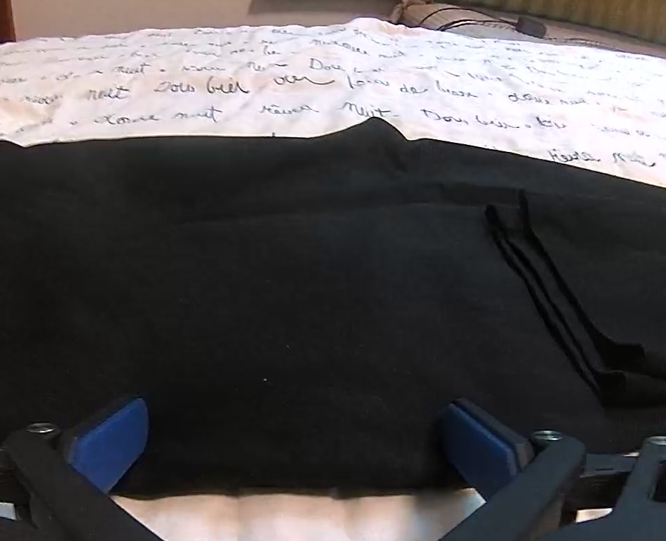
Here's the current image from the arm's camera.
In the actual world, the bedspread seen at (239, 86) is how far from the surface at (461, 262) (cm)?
approx. 28.2 cm
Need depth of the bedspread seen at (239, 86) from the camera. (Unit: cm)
approx. 41.1 cm
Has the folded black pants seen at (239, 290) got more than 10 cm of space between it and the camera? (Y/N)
Y
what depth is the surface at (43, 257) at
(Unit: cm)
approx. 18.4 cm
